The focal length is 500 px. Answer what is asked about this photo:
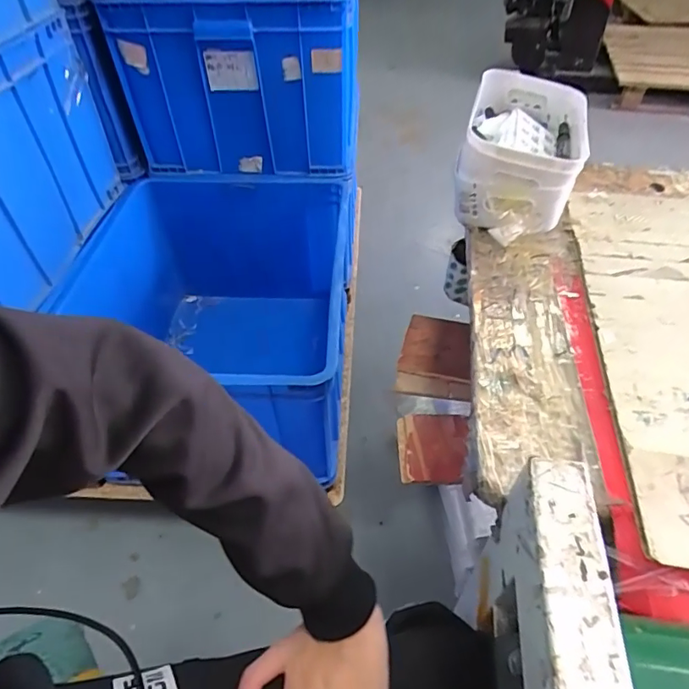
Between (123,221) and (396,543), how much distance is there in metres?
1.000

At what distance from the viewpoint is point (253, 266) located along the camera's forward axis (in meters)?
1.325

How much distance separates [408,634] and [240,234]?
39.87 inches

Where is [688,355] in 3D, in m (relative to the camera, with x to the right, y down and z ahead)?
(0.332, 0.011, 0.480)

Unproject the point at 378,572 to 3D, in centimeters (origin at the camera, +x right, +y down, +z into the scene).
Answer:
(6.9, 46.0, 100.2)

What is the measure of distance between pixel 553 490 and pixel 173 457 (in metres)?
0.244

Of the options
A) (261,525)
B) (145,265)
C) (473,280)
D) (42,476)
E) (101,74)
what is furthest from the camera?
(145,265)

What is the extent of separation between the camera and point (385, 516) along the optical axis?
1.081 m

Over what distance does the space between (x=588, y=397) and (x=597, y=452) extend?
0.061 meters

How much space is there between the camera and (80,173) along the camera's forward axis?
0.997 meters

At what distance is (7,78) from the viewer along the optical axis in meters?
0.766

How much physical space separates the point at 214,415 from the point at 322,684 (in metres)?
0.236

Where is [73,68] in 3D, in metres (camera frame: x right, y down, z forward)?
(-0.504, -0.513, 0.924)

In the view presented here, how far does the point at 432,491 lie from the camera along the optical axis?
1059mm

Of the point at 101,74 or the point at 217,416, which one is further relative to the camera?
the point at 101,74

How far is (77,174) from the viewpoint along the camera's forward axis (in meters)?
0.986

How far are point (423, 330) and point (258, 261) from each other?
0.653 m

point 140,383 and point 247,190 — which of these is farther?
point 247,190

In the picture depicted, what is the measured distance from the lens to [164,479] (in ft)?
0.984

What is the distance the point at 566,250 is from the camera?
619 millimetres

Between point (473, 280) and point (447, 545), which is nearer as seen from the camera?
point (473, 280)

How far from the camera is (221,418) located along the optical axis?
1.015 ft

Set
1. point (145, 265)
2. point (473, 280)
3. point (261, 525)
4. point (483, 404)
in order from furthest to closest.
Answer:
point (145, 265)
point (473, 280)
point (483, 404)
point (261, 525)
